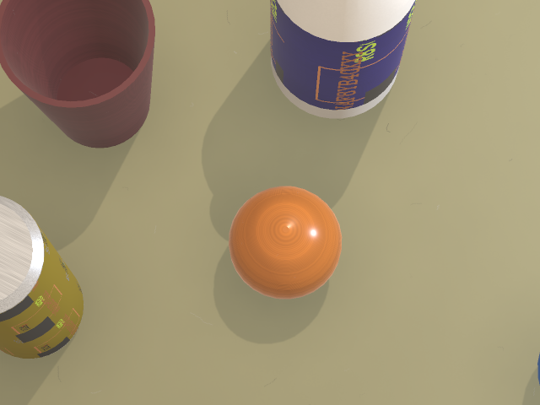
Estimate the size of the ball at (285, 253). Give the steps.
Physical size: about 5.5 cm
Opposite edges: (285, 186), (285, 299)
Apparent size = 299 - 186 = 113 px
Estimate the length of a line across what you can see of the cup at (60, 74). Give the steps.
Physical size: about 6.8 cm
Opposite edges: (7, 74), (151, 74)
Apparent size = 151 - 7 = 144 px
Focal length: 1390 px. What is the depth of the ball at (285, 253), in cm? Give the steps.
Distance = focal length * physical size / apparent size = 1390 * 5.5 / 113 = 67.7 cm
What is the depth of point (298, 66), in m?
0.675
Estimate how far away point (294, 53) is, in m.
0.663
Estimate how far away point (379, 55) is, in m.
0.653
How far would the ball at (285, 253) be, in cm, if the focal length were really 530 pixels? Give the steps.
Distance = focal length * physical size / apparent size = 530 * 5.5 / 113 = 25.8 cm
